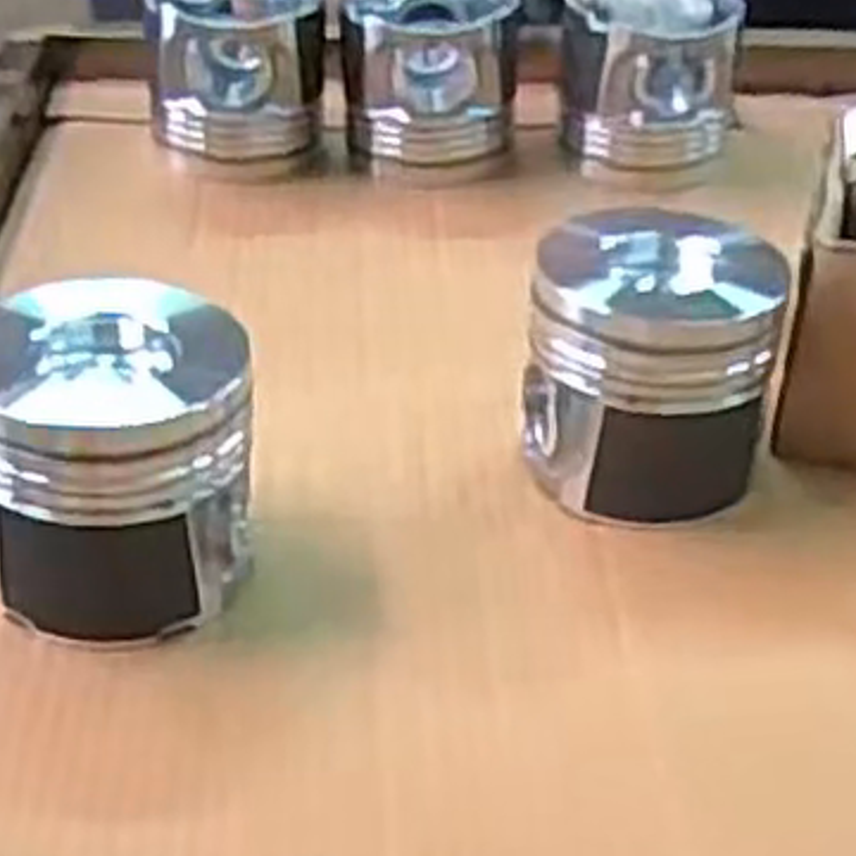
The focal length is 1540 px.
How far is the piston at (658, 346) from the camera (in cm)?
58.5
